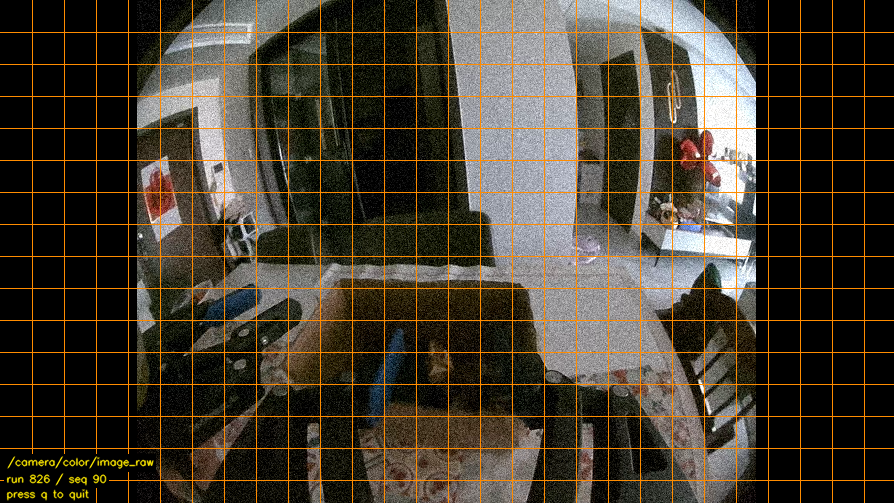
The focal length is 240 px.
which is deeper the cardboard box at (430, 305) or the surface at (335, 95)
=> the surface at (335, 95)
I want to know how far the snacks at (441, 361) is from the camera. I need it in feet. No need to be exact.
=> about 1 foot
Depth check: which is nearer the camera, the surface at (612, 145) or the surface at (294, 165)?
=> the surface at (294, 165)
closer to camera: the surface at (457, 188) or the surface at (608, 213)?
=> the surface at (457, 188)
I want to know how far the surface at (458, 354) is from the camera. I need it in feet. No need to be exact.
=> about 1 foot
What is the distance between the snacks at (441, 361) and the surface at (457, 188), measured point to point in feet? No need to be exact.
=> about 4 feet
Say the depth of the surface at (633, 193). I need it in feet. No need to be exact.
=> about 6 feet
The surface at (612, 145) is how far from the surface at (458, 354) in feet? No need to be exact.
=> about 11 feet
